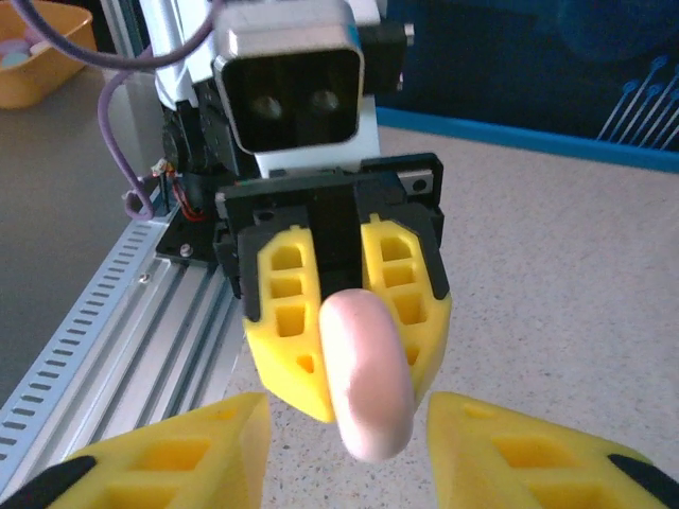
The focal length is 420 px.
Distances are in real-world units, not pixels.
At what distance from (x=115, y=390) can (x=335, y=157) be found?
0.305m

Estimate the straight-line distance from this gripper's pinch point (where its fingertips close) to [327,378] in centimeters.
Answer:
3.1

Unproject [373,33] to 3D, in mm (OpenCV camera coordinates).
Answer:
(10, -71, 129)

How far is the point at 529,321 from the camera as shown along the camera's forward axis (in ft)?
1.444

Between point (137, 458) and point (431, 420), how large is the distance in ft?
0.187

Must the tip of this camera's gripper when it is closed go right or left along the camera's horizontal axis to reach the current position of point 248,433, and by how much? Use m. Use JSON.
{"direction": "left", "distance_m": 0.018}

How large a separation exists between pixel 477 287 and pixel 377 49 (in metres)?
0.377

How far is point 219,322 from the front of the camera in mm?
412

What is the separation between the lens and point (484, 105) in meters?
0.704

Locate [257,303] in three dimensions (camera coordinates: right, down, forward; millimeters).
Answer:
(-27, 15, 135)

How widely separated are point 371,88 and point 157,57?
152 mm

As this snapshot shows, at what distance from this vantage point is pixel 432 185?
0.595 ft

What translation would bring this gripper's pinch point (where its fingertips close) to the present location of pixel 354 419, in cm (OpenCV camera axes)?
(0.2, 0.6, 1.2)

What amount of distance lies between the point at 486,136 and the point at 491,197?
7.20 inches

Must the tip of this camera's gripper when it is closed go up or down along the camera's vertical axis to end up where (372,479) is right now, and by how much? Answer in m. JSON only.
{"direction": "down", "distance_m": 0.140}

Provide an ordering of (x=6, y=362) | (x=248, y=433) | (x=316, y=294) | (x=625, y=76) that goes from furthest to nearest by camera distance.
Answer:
(x=625, y=76), (x=6, y=362), (x=316, y=294), (x=248, y=433)

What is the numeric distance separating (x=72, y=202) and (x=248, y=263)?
0.467 meters

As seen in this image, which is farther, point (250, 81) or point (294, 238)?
point (294, 238)

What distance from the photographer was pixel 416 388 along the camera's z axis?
0.125 metres

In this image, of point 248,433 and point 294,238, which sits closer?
point 248,433

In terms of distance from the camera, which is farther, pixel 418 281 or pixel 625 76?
pixel 625 76

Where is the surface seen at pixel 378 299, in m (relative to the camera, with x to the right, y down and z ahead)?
(0.011, 0.012, 0.125)

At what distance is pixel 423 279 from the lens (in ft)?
0.458

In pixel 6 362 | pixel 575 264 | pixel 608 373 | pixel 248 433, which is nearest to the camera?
pixel 248 433

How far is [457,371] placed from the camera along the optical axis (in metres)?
0.394

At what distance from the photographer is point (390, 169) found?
6.97 inches

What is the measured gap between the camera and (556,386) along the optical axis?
1.290 ft
